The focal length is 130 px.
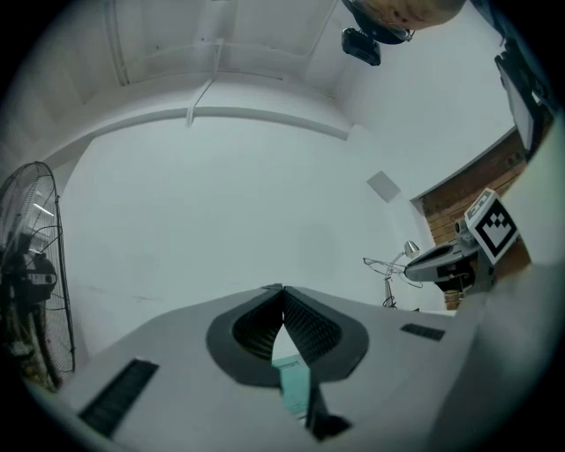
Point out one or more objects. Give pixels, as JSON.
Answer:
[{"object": "glasses", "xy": [382, 263]}]

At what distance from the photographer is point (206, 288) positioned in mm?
384

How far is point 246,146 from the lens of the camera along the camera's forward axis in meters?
0.65

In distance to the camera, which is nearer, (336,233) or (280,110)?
(336,233)

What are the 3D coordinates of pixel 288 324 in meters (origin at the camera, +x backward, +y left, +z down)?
(-0.095, -0.005, 0.083)

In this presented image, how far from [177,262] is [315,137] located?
43.04 inches

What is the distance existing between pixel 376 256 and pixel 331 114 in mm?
1289

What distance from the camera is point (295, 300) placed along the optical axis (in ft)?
0.29

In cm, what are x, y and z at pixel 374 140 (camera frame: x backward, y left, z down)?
(-87.3, -76.7, -69.6)

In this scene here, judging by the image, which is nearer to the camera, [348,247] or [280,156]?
[348,247]

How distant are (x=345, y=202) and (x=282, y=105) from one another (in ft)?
2.89

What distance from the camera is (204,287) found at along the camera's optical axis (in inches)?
15.11

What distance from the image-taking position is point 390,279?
0.50 meters

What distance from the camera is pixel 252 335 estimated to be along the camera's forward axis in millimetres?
67

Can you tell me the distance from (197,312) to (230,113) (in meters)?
1.06

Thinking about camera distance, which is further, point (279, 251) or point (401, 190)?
point (401, 190)

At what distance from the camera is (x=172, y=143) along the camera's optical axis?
53.1cm

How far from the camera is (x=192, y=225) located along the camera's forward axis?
44.1 cm
